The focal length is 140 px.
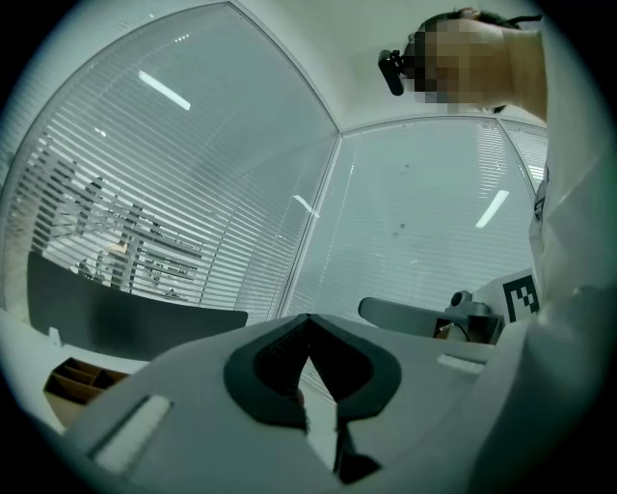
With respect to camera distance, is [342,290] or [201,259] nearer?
[201,259]

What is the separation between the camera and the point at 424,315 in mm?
94

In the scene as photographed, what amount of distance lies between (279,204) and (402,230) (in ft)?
1.813

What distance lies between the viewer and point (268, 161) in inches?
22.22

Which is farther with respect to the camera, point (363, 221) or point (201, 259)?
point (363, 221)

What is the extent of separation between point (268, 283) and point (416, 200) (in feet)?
2.545

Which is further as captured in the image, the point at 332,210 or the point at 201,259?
the point at 332,210

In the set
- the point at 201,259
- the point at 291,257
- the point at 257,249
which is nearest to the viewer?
the point at 201,259

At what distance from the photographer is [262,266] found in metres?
0.626

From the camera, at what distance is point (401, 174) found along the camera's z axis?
0.619 metres

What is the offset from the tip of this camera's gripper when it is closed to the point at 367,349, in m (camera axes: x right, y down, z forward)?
(0.019, -0.005, -0.054)

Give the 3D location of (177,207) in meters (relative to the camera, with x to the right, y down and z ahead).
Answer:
(-0.390, -0.113, 0.338)

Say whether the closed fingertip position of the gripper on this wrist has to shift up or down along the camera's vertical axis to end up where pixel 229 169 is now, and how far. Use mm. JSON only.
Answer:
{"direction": "up", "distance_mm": 327}

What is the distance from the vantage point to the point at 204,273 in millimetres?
428

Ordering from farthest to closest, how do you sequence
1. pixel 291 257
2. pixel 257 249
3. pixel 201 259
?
pixel 291 257 → pixel 257 249 → pixel 201 259

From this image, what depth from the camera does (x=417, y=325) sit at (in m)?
0.095

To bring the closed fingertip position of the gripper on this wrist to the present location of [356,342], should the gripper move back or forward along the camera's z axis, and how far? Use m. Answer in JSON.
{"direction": "back", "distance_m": 0.047}

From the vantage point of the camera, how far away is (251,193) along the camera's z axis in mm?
531

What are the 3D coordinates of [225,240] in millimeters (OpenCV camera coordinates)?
(-300, -19, 477)

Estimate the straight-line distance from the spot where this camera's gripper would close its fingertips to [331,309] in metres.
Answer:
0.553

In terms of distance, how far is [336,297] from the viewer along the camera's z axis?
612 mm

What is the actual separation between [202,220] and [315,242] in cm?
53.6

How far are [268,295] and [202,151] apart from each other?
0.643 meters

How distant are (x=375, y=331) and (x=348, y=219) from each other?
68.8 centimetres

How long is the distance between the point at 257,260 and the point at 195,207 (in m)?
0.315

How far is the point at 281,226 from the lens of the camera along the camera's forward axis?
678 millimetres

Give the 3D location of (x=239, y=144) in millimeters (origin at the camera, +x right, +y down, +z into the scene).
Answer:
(-261, -381, 450)
